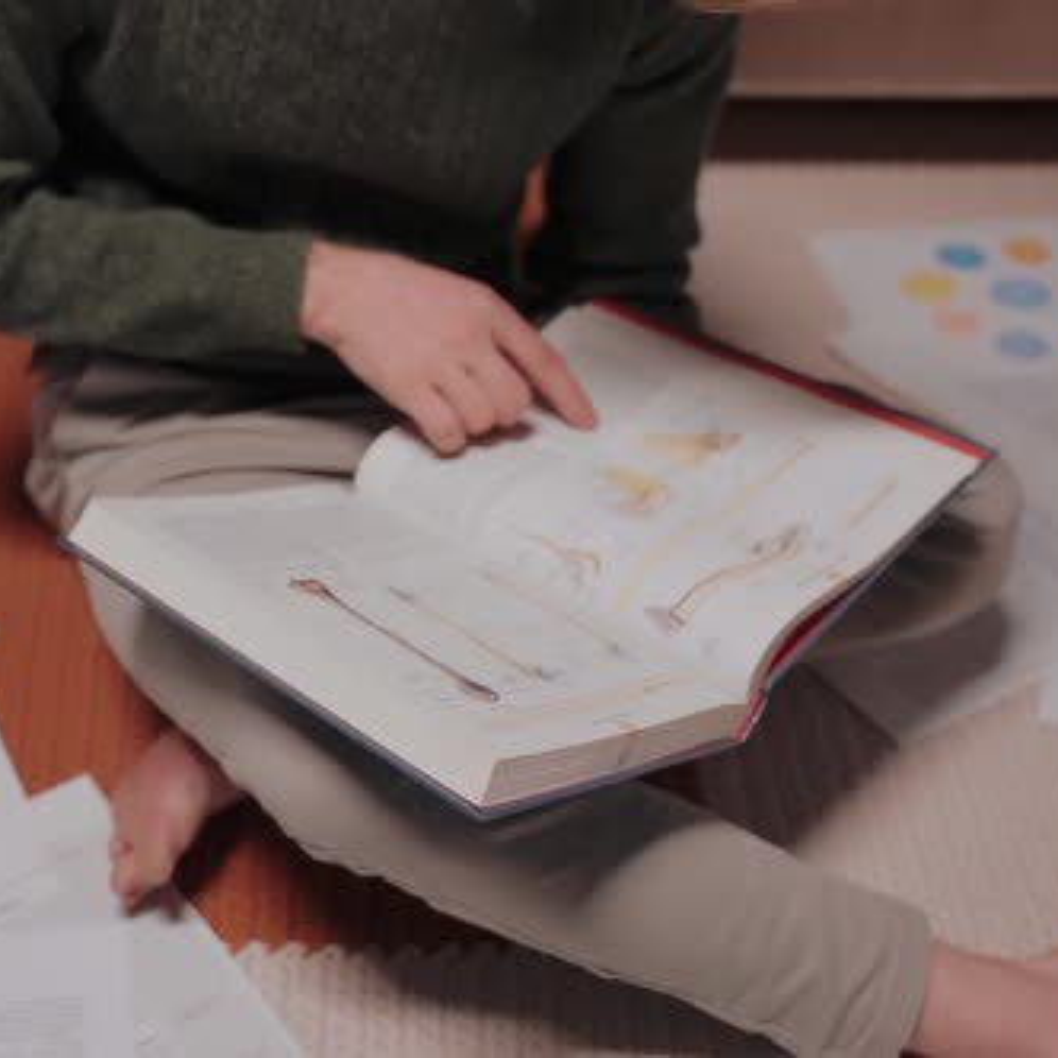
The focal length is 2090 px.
Input: Let me know the length of the book page at column 390, row 626. Measure in cm. Tell me briefly.
Output: Estimated 27.8 centimeters.
Input: Before I go further, how long is the open book? Measure in cm. Tell me briefly.
Output: My estimate is 40.2 centimeters.
Input: Depth of the open book from the viewer? Measure in cm. Tell me briefly.
Output: About 93.7 centimeters.
Input: What distance separates the book page at column 390, row 626 from the camera? Measure in cm. Tell me briefly.
Output: Looks like 87.1 centimeters.
